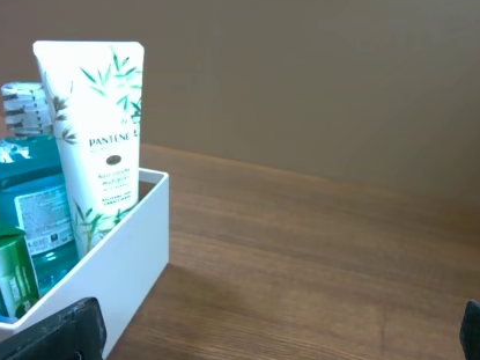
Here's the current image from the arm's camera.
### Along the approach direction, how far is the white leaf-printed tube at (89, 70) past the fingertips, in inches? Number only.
7.8

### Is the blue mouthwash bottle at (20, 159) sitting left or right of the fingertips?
left

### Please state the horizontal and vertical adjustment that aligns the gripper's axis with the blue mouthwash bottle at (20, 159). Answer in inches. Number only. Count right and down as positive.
(-7.9, 1.1)

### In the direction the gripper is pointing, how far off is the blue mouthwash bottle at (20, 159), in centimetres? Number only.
18.2

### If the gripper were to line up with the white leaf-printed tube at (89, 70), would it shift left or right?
left

